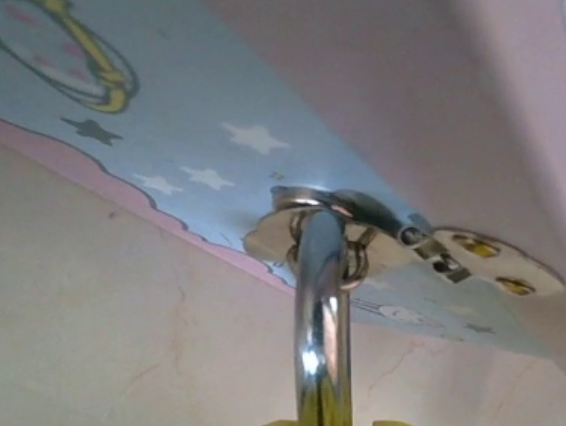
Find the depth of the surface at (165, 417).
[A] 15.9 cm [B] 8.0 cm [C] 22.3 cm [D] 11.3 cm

D

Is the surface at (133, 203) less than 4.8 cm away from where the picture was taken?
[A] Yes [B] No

B

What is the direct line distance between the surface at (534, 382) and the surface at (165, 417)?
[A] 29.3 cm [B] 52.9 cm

A

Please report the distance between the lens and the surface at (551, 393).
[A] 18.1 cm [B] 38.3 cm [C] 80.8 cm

B

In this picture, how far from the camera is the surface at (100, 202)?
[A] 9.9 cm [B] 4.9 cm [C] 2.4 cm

A

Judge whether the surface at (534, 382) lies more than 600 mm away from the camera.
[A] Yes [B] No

B

